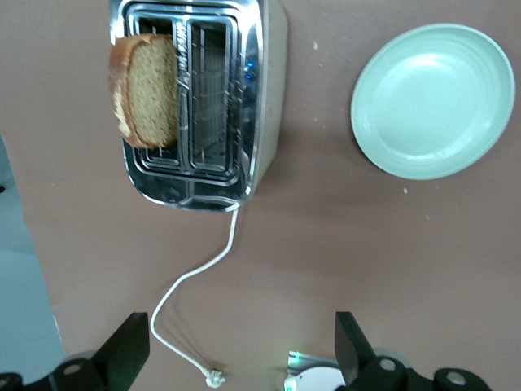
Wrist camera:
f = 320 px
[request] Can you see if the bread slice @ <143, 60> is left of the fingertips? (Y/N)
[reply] Y.
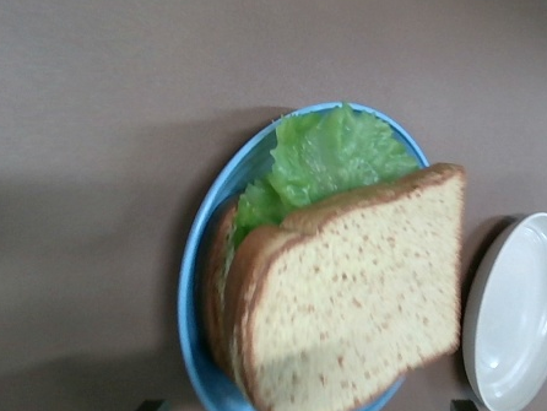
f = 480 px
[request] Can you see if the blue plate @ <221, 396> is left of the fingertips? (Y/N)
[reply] Y.
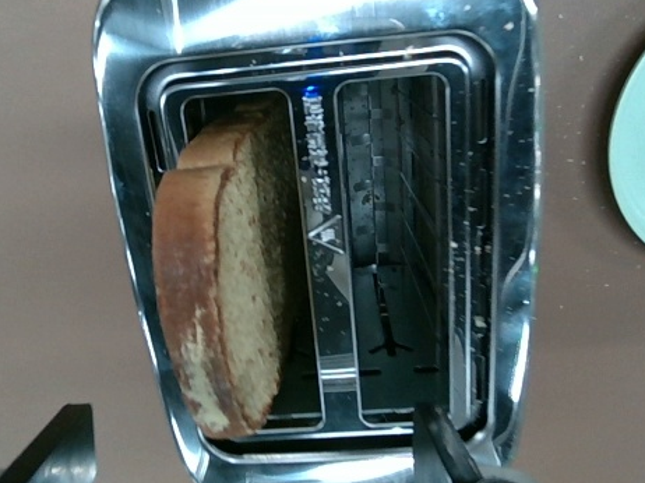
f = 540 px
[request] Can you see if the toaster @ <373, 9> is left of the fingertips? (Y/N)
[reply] N.
